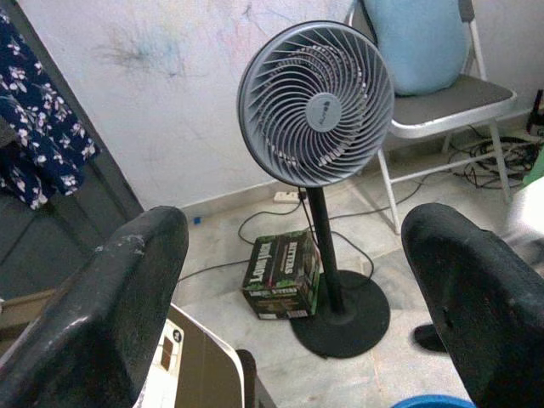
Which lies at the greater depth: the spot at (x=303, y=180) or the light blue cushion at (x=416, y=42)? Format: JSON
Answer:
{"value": "light blue cushion at (x=416, y=42)"}
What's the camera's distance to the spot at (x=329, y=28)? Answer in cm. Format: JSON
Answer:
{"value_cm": 52.0}
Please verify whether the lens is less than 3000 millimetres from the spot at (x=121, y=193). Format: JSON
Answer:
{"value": true}
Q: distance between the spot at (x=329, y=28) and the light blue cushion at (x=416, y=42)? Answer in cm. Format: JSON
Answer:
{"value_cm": 68.9}
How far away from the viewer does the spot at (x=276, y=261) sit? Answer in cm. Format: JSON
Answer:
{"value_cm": 103.5}
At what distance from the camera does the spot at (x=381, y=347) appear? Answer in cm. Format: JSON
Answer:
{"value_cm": 91.5}
